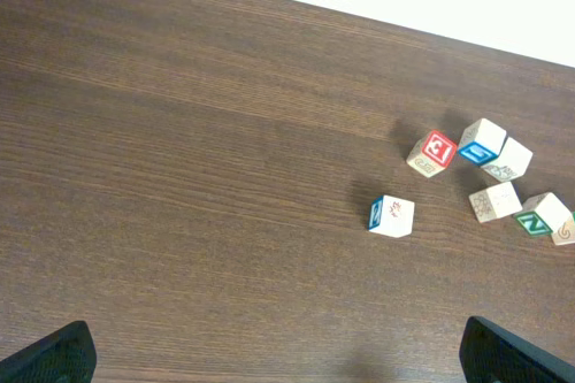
Operator: Measured side to side, is the pale wooden alphabet cube seen at (495, 201) larger than 10mm?
Robot: Yes.
